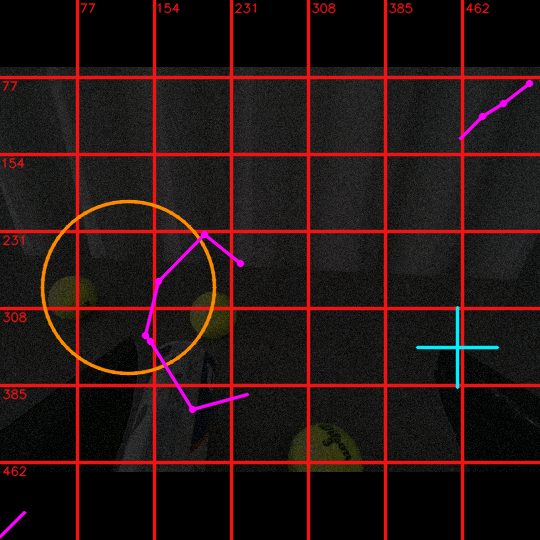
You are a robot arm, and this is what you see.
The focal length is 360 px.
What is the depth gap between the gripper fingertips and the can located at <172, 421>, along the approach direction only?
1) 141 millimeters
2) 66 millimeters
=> 1
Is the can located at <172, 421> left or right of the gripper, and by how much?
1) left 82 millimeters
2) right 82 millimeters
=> 1
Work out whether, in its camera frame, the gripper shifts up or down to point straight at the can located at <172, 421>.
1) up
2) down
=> 2
